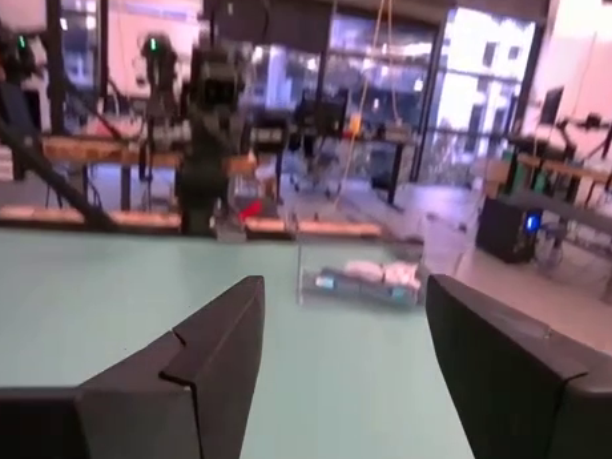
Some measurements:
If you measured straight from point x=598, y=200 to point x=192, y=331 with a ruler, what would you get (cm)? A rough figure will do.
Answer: Roughly 388 centimetres.
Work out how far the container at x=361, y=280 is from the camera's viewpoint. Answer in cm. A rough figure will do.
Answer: Roughly 61 centimetres.
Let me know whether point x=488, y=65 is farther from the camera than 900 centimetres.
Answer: No.
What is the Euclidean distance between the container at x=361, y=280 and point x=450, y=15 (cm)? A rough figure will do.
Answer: Roughly 465 centimetres.
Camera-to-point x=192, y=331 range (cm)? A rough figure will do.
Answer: Roughly 8 centimetres.
